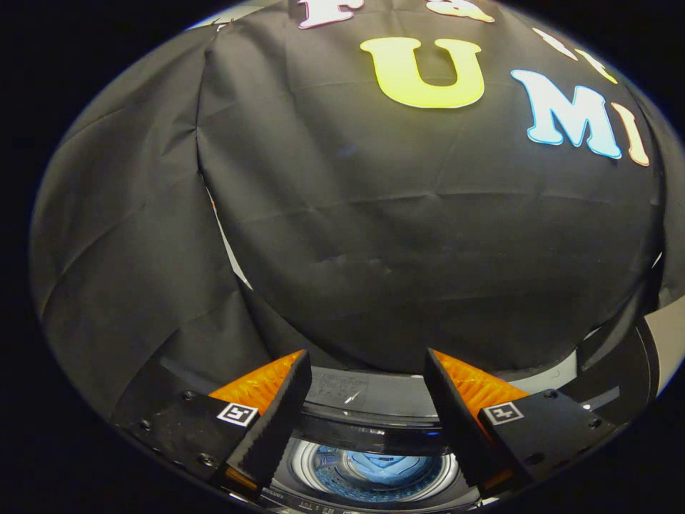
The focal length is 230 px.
Q: What depth does the camera see the point at (353, 303) at, in centimetres? Roughly is fine. Digits only.
A: 70
Q: Can you tell how far the point at (320, 298) is from the camera, in centimetres? Roughly is fine. Digits only.
A: 70
Q: How far off is the point at (451, 143) from whoever took this picture, in centimetres? Roughly is fine. Digits only.
A: 47
Q: i need the depth for the point at (322, 120)
Answer in centimetres. Roughly is fine. Digits only.
A: 49
